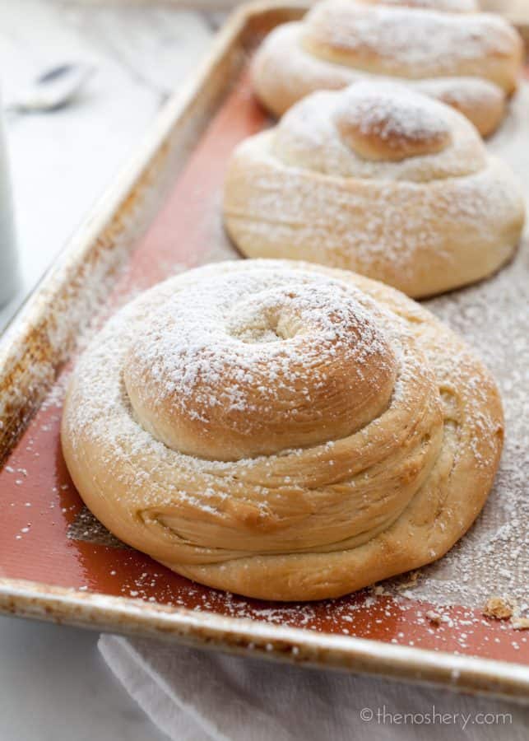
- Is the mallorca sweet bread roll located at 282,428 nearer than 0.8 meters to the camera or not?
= Yes
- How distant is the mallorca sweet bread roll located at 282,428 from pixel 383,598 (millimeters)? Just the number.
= 60
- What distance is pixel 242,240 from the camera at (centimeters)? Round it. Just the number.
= 52
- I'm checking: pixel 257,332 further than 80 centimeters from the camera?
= No
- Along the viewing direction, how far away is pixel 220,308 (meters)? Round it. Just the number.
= 0.41
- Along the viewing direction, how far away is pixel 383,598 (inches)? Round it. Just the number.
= 15
